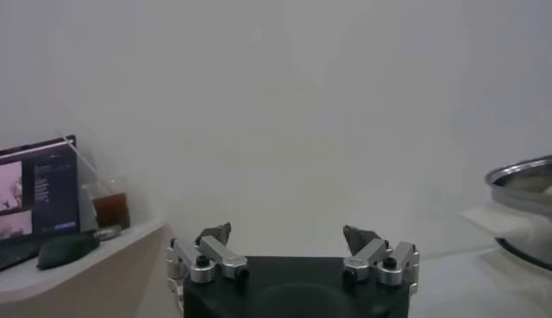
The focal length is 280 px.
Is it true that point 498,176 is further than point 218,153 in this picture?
No

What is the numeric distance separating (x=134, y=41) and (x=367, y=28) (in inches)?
22.22

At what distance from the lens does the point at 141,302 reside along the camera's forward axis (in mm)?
770

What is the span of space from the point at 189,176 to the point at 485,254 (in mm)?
610

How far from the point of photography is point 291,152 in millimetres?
676

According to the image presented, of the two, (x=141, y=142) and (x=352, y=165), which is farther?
(x=141, y=142)

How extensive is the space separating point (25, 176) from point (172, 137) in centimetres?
40.2

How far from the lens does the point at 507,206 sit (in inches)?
12.01

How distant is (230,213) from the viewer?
0.71 meters

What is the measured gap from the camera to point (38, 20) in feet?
2.42

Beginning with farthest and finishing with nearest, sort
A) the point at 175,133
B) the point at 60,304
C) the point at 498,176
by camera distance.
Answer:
the point at 60,304, the point at 175,133, the point at 498,176

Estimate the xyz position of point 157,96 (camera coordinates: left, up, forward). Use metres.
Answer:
(0.301, 0.160, 0.709)

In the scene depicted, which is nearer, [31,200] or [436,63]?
[436,63]

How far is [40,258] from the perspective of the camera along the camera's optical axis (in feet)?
1.49

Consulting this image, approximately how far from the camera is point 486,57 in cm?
60.6

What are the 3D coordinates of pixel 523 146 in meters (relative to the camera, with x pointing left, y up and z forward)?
(-0.533, 0.030, 0.609)

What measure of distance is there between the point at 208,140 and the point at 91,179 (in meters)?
0.33

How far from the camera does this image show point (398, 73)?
63.1 cm

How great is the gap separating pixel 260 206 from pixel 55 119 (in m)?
0.60

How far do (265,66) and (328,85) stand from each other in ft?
0.50

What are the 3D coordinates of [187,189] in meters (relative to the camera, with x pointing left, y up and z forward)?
(0.228, -0.075, 0.721)

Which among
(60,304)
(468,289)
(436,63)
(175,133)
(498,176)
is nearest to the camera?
(498,176)

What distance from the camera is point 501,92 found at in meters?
0.61
